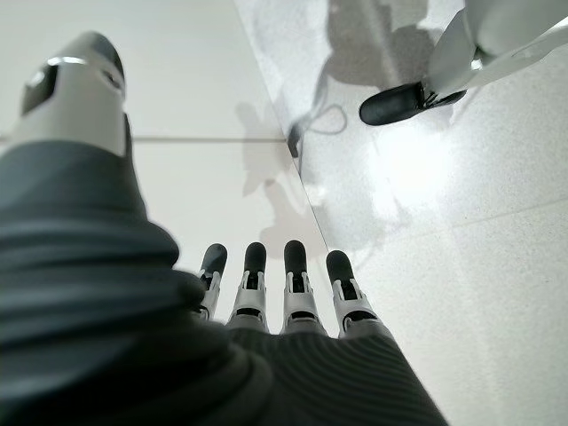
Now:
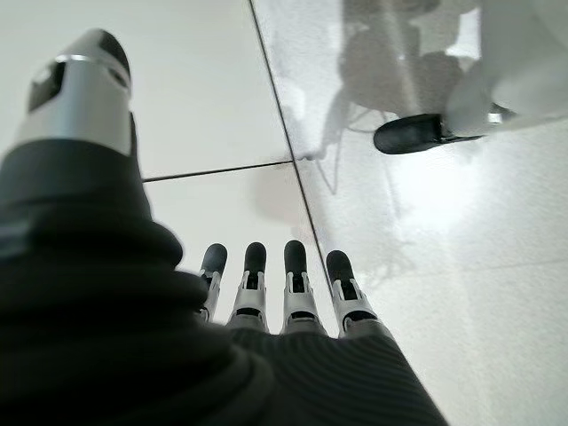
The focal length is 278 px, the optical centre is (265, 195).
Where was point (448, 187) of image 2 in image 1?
[432, 151]
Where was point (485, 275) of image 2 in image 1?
[472, 229]
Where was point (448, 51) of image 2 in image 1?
[420, 24]
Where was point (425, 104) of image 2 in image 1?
[404, 75]
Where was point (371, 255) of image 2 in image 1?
[367, 224]
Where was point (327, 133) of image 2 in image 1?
[315, 112]
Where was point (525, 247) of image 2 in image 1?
[505, 198]
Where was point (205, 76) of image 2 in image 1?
[204, 55]
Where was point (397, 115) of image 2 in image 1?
[379, 89]
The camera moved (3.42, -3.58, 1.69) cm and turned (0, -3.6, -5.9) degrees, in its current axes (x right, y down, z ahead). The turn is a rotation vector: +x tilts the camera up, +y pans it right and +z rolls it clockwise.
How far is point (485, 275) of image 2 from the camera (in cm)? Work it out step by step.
Same point in image 1: (472, 229)
Lens distortion: too large to triangulate
Depth by eye ≈ 52.5 cm
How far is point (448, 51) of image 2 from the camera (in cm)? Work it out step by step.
Same point in image 1: (420, 24)
Lens distortion: too large to triangulate
Depth by eye ≈ 49.8 cm
